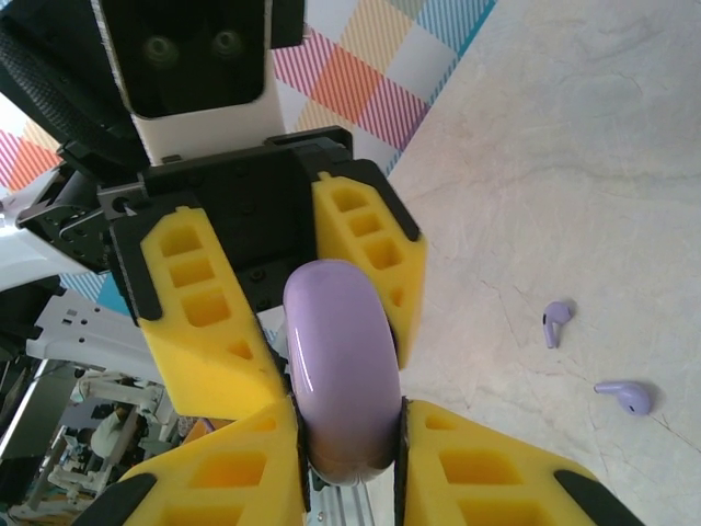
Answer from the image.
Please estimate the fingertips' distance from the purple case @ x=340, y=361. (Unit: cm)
around 2.4 cm
